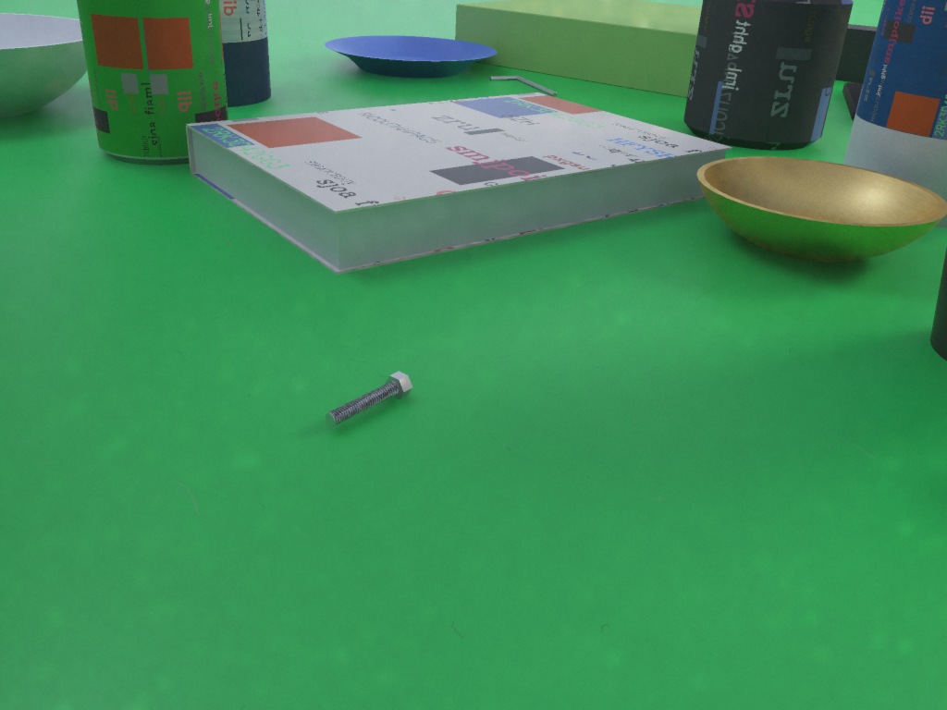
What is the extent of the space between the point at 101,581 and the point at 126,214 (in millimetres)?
231

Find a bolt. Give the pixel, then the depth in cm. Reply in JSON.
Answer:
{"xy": [372, 398], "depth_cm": 22.8}

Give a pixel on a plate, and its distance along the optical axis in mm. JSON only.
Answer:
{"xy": [411, 52], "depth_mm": 765}

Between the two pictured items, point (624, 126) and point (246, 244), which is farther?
point (624, 126)

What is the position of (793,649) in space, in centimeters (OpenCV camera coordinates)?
(6.1, 5.6, 16.2)

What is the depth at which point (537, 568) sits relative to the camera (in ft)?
0.585

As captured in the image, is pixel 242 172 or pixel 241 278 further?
pixel 242 172

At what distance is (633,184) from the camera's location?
1.289 feet

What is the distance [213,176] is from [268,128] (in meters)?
0.036

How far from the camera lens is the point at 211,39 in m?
0.420

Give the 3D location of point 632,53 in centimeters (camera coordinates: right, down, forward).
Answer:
(12.7, -24.3, 68.5)

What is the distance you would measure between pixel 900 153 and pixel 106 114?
0.383 metres

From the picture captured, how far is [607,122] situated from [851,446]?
27.9 cm

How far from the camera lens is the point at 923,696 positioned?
153 millimetres

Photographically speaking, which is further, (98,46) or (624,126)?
(624,126)

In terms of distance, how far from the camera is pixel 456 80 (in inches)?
27.08

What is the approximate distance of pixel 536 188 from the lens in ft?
1.175

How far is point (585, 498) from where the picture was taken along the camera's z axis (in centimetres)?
20.0

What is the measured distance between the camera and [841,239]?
1.063ft
